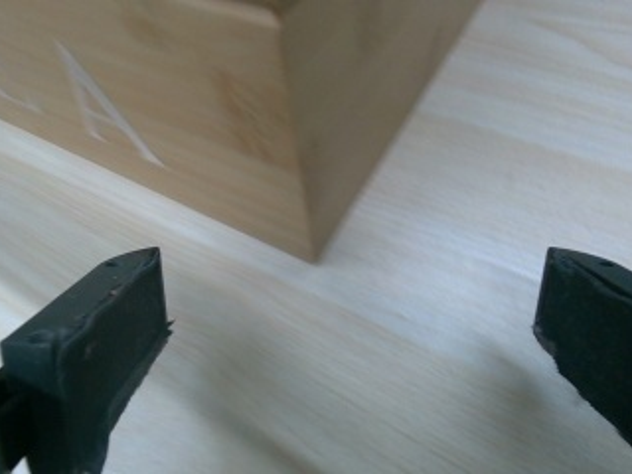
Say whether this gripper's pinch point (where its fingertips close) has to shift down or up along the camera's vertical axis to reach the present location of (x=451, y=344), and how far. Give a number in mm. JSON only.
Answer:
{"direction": "down", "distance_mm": 21}

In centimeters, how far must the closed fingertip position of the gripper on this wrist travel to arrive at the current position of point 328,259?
1.3

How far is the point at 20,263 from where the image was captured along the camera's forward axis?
131mm

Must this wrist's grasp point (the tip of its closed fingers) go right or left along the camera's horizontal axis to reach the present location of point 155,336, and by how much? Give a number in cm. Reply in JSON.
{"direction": "left", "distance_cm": 3.9}

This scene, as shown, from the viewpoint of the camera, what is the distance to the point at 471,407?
10.1cm

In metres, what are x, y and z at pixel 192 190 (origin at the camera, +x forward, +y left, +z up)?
(0.126, 0.036, 0.014)

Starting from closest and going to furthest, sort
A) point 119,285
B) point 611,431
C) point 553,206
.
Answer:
1. point 119,285
2. point 611,431
3. point 553,206

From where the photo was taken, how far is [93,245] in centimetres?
13.3

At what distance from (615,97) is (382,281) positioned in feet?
0.37

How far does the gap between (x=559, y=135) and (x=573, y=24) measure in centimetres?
6.7

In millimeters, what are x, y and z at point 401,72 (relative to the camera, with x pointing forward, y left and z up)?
(126, -25, 48)

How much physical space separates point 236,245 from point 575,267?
0.09 m

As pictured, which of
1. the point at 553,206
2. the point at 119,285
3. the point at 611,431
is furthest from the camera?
the point at 553,206

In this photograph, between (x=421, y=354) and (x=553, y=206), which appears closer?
(x=421, y=354)

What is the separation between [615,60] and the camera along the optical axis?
0.533ft

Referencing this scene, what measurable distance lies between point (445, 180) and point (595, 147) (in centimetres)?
5.2

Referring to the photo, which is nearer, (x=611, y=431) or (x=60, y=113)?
(x=611, y=431)

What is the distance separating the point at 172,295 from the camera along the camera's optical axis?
0.400 feet

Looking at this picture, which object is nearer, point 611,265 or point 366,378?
point 611,265

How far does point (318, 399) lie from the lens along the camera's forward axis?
10.4cm

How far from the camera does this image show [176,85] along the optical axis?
0.287 feet

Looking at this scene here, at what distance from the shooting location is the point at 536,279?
117 mm

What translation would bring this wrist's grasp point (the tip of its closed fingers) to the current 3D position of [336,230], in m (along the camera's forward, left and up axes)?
(0.015, 0.002, 0.008)

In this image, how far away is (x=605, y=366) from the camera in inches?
2.83

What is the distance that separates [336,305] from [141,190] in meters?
0.08

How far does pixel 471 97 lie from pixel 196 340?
0.412 feet

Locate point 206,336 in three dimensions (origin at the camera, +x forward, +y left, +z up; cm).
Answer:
(11.5, 2.9, -2.7)
